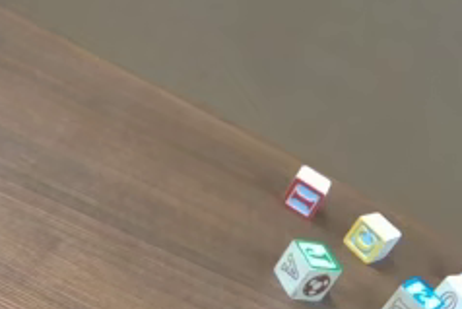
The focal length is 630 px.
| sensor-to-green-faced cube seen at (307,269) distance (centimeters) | 42.7 |
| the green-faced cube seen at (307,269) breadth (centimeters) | 4.0 |
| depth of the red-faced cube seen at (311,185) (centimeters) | 53.2 |
